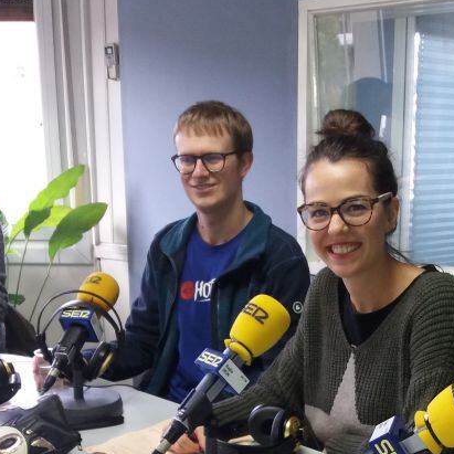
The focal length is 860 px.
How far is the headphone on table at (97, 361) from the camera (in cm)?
192.5
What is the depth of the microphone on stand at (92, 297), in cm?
182.1
